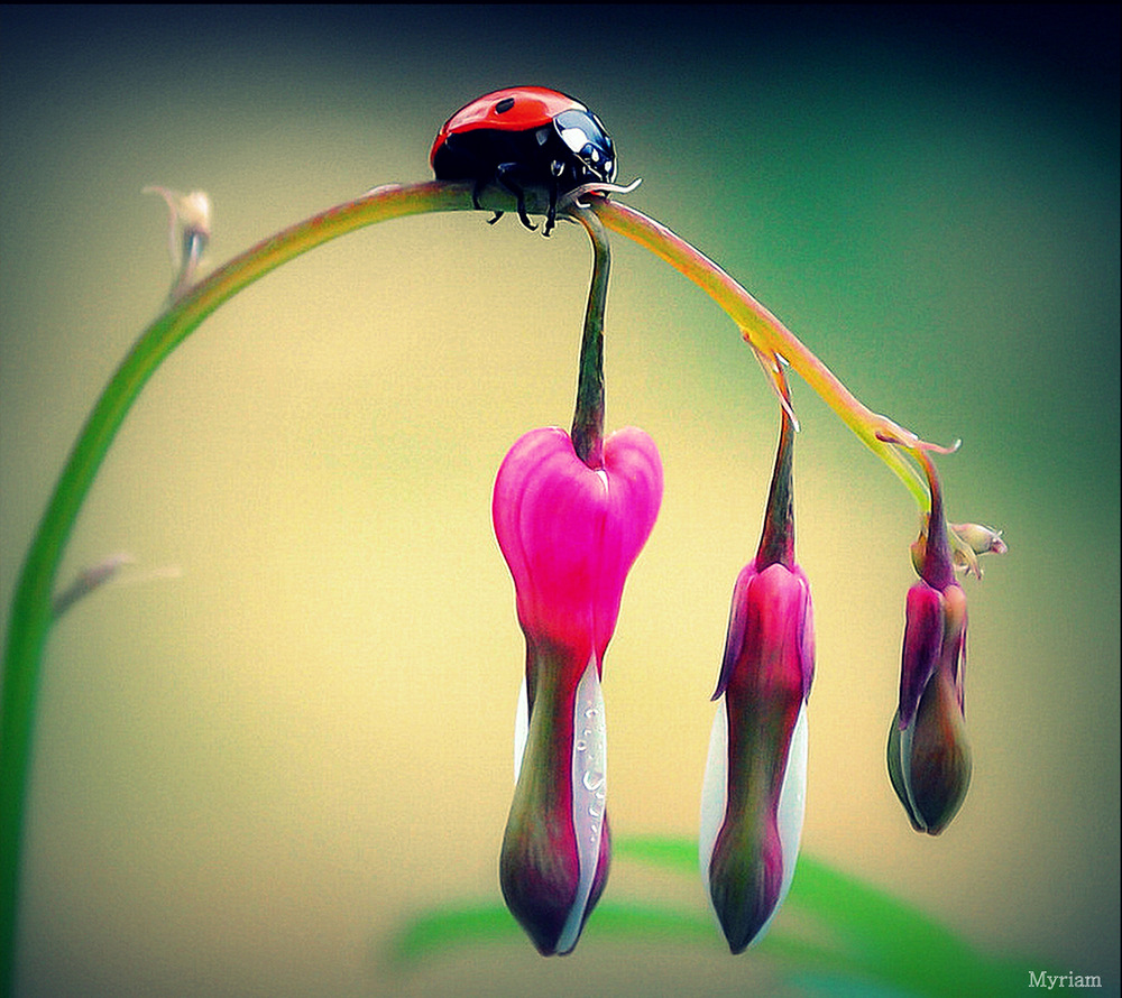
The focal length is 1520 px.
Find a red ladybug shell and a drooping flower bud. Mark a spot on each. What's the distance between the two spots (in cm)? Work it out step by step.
Red ladybug shell: pixel (525, 147), depth ≈ 6.3 cm
Drooping flower bud: pixel (762, 728), depth ≈ 5.9 cm
Offset in the image plane ≈ 2.5 cm
Depth offset = 6.3 - 5.9 = 0.4 cm
Total distance = √(offset in the image plane² + depth offset²) = √(2.5² + 0.4²) = 2.5 cm
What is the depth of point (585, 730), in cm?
5.8
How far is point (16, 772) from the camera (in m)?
0.077
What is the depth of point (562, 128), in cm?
6.3
